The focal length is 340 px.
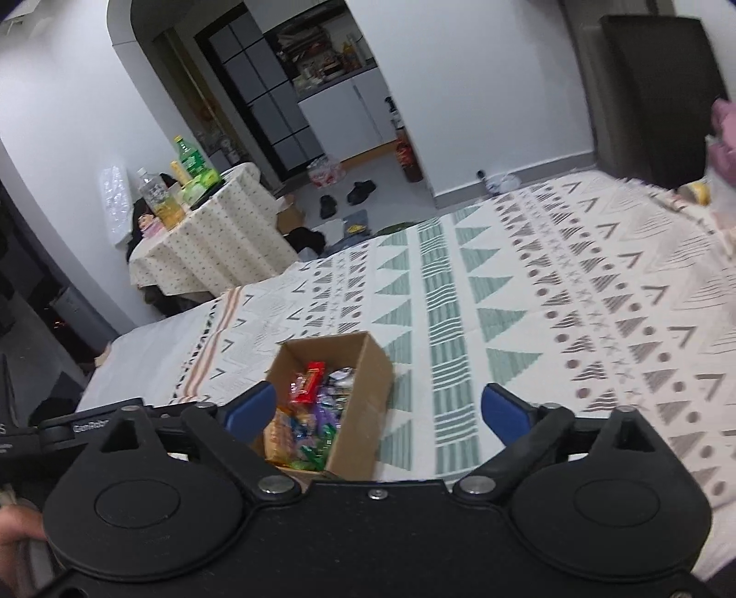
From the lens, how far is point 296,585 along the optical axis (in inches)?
1.33

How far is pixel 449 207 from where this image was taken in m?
1.698

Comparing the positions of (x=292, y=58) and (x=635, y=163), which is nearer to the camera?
(x=635, y=163)

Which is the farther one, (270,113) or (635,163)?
(270,113)

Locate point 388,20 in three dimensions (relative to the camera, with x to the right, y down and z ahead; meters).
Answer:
(0.047, -1.214, 1.103)

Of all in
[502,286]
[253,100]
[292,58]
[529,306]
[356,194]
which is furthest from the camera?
[253,100]

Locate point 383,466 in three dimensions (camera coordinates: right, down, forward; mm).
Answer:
(8, 207, 397)

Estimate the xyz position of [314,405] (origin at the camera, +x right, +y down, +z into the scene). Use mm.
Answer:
(-89, 148, 472)

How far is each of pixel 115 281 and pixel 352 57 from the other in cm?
260.9

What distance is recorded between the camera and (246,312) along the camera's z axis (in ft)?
2.817

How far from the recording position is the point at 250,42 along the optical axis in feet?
7.855

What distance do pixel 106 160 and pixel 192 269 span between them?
1.296 metres

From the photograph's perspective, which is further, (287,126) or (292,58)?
(287,126)

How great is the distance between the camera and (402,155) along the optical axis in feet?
6.399

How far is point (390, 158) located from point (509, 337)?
7.860 ft

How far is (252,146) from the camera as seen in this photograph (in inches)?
123.37

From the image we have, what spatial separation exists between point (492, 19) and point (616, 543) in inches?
66.81

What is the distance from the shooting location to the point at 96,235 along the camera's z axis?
4.513 feet

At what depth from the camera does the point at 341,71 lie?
240.3cm

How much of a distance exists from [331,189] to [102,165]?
1.714 metres

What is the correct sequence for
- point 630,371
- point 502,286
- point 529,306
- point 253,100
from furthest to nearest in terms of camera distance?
point 253,100 > point 502,286 > point 529,306 > point 630,371

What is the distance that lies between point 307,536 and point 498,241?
25.23 inches

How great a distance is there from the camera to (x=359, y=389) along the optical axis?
39.6 centimetres
